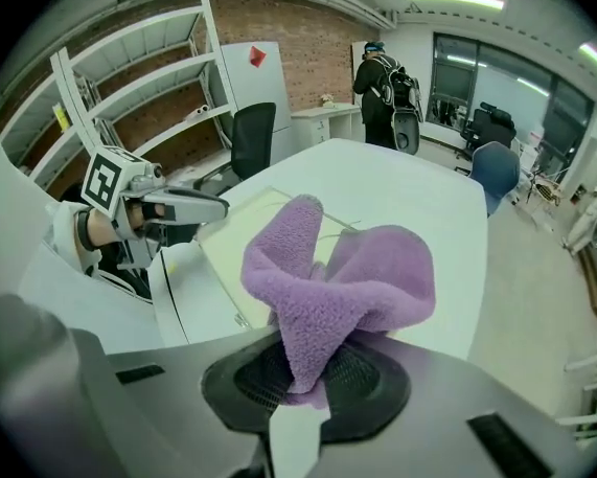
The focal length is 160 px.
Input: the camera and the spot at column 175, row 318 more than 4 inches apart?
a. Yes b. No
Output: a
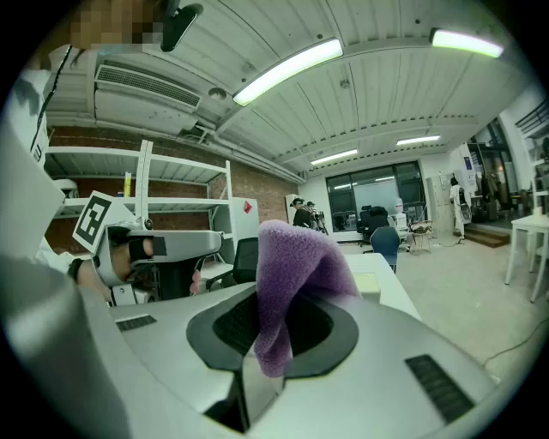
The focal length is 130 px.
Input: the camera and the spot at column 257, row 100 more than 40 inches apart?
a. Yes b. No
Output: a
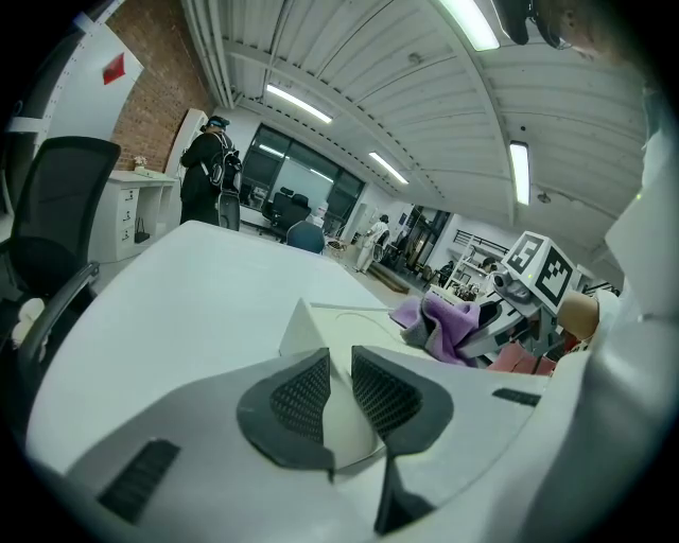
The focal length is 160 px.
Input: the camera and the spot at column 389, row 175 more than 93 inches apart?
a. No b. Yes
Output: b
